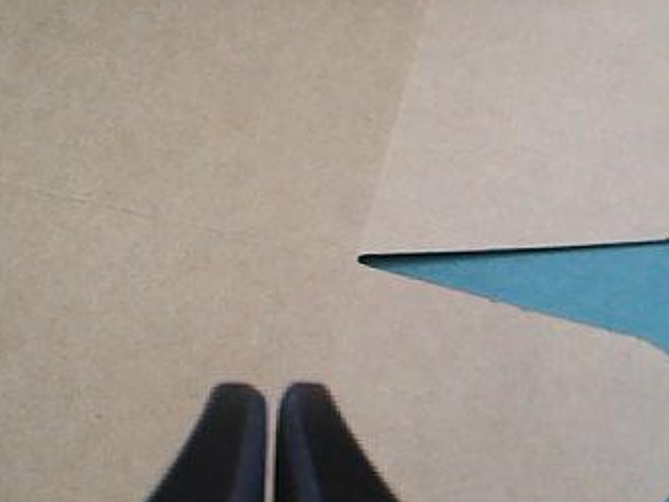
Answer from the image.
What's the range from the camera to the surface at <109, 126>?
307 mm.
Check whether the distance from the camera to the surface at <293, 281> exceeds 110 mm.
Yep.
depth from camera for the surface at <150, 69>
313 mm.
